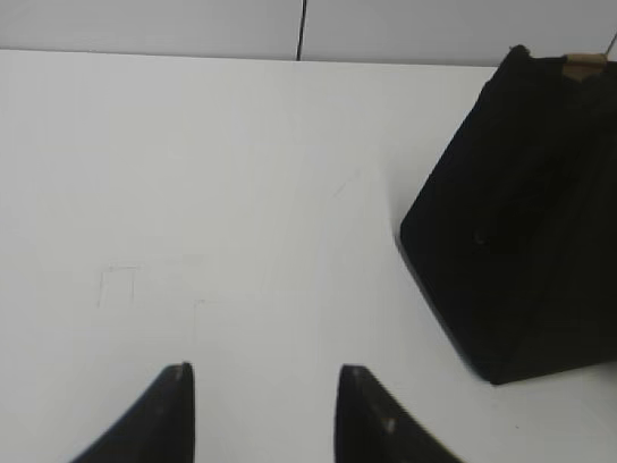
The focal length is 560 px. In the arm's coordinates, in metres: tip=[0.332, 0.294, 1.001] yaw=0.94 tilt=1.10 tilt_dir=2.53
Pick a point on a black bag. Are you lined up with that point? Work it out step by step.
Black bag: pixel (522, 216)
Where the gripper would land if lowered vertically: below the picture
Error right in the picture ~ 0.164 m
Error up in the picture ~ 0.209 m
Picture right, in the arm's axes = (cos(yaw), sin(yaw)) = (cos(0.94), sin(0.94)) = (0.590, 0.808)
Picture up, in the arm's axes = (-sin(yaw), cos(yaw)) = (-0.808, 0.590)
Move = error right * picture right + error up * picture up = 0.164 * (0.590, 0.808) + 0.209 * (-0.808, 0.590) = (-0.072, 0.256) m
New position = tip + move = (0.332, 0.294) + (-0.072, 0.256) = (0.260, 0.550) m
Length of the move = sqrt((-0.072)**2 + 0.256**2) = 0.266 m
Lined up (within 0.02 m)? 0.266 >= 0.02, so no
